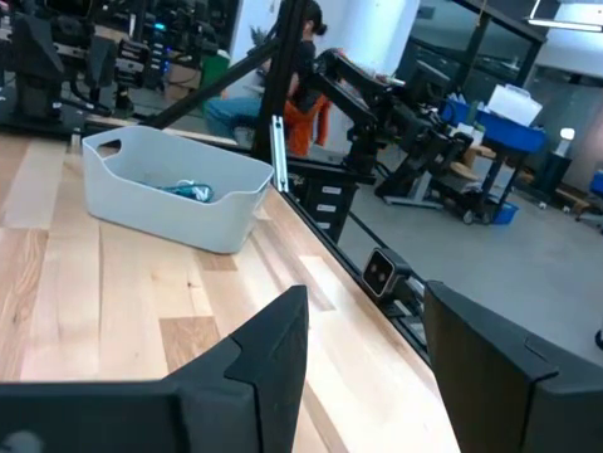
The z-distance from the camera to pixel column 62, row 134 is 25 inches.
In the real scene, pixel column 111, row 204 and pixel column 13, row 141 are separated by 10 inches, point to point.
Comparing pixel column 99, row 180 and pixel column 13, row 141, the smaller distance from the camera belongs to pixel column 99, row 180.
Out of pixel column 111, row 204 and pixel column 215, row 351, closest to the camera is pixel column 215, row 351.
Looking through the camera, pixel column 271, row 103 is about 30 inches away.
